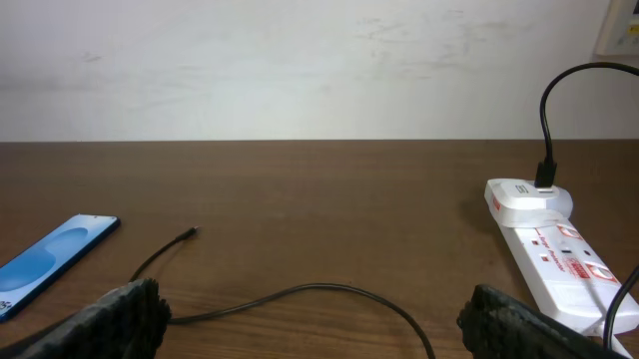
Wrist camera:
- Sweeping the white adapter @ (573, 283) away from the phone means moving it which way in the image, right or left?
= right
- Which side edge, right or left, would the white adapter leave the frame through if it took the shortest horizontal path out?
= right
